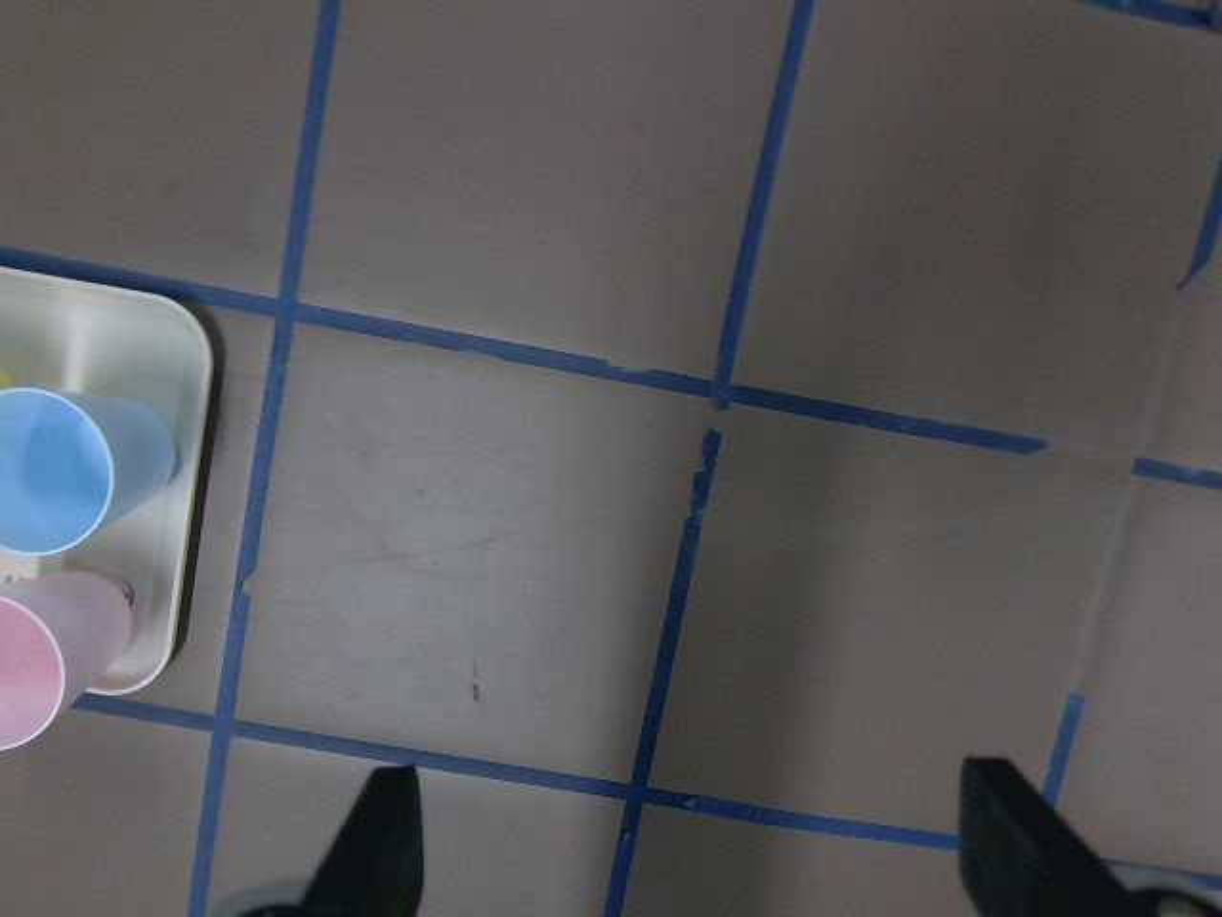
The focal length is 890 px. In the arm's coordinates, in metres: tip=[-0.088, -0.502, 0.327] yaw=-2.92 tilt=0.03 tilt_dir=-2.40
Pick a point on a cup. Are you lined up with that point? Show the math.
Cup: pixel (83, 457)
Spot straight below the gripper: (627, 506)
Error right in the image ≈ -0.292 m
Error up in the image ≈ 0.034 m
Image right, in the arm's axes = (cos(yaw), sin(yaw)) = (cos(-2.92), sin(-2.92)) = (-0.976, -0.220)
Image up, in the arm's axes = (-sin(yaw), cos(yaw)) = (0.220, -0.976)
Move = error right * image right + error up * image up = -0.292 * (-0.976, -0.220) + 0.034 * (0.220, -0.976) = (0.292, 0.031) m
Goal = tip + move = (-0.088, -0.502) + (0.292, 0.031) = (0.204, -0.471) m
Distance to move = sqrt(0.292^2 + 0.031^2) = 0.294 m
Lined up (within 0.02 m)? 0.294 >= 0.02, so no
